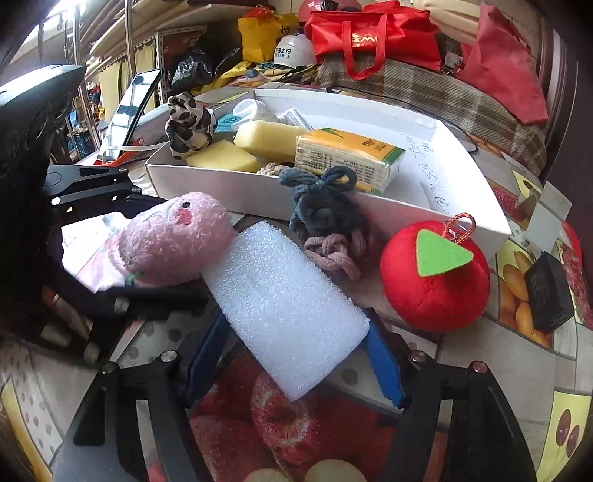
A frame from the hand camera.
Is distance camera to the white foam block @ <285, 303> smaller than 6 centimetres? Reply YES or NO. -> NO
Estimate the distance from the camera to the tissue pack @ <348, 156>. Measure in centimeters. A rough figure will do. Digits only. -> 14
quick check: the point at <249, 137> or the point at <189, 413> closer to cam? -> point at <189, 413>
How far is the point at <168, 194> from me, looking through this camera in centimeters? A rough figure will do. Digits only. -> 17
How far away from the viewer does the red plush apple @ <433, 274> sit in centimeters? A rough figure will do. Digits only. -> 8
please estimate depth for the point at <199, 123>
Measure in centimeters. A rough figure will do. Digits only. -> 16
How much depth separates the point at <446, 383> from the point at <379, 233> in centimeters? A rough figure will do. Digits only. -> 9
